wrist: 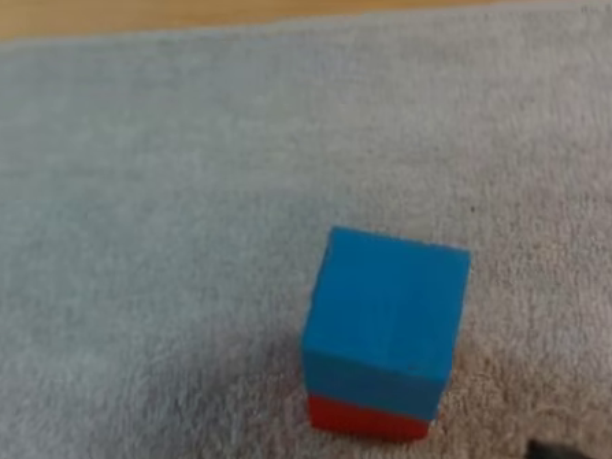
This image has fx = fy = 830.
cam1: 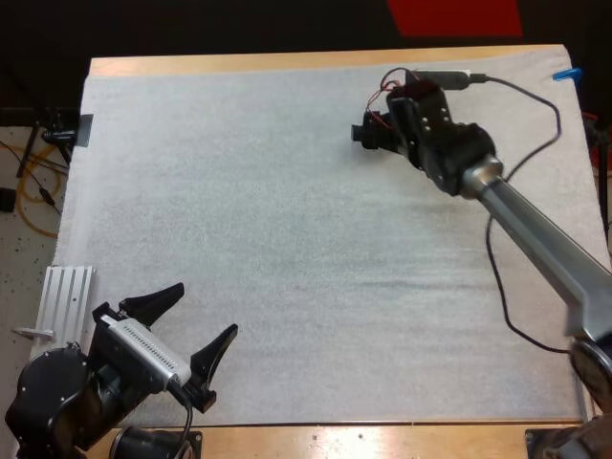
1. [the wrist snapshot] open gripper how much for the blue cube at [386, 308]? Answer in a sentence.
The real width of the blue cube at [386, 308] is roughly 39 mm.
